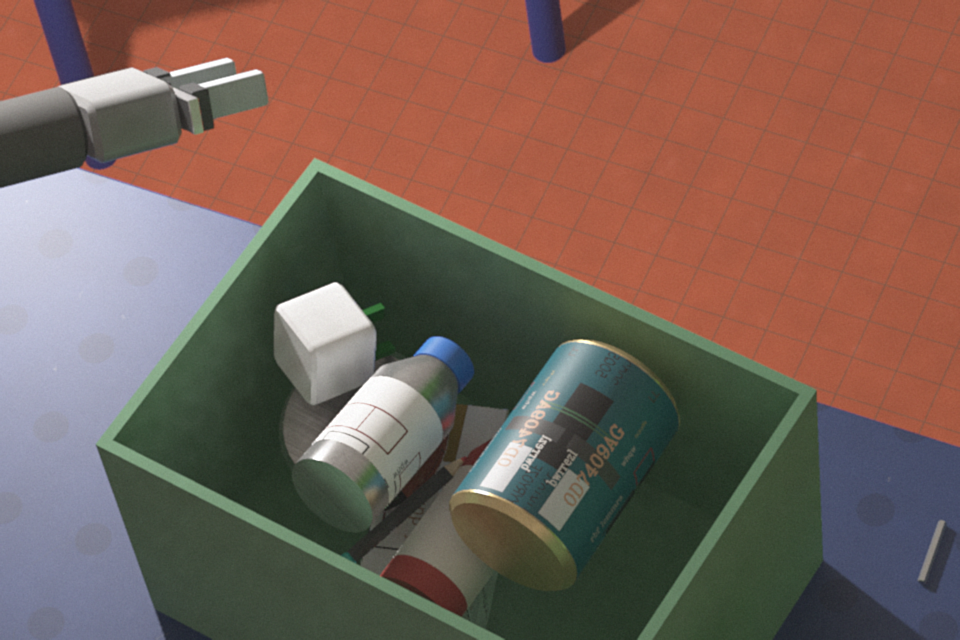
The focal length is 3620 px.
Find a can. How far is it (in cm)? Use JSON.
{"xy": [564, 465], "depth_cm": 177.4}
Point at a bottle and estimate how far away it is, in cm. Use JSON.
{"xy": [383, 436], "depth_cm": 179.9}
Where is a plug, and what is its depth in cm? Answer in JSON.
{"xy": [327, 343], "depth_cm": 184.2}
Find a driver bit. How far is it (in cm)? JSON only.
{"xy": [932, 552], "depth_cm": 191.8}
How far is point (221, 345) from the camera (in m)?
1.88
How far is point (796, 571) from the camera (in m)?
1.89
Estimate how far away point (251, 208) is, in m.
2.94
